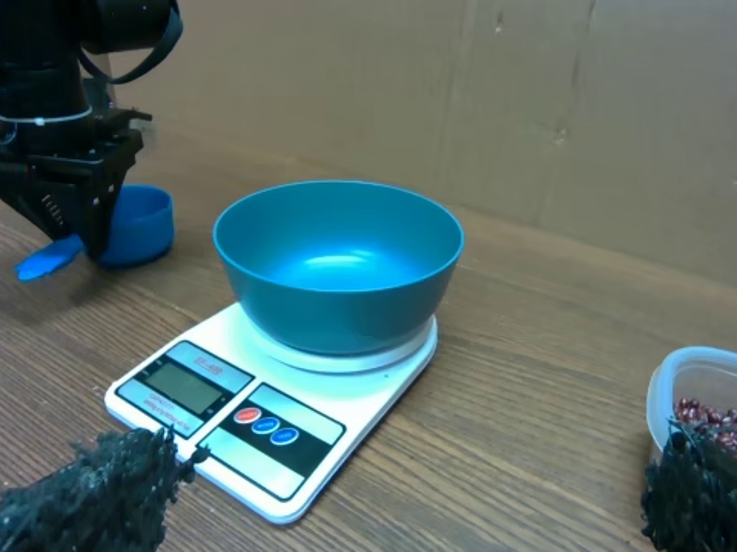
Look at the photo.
Someone who gets it wrong says the display is on which side of the gripper in the camera view, right or left? right
Relative to the display, is a leftward gripper move in the camera view a move toward or away from it? toward
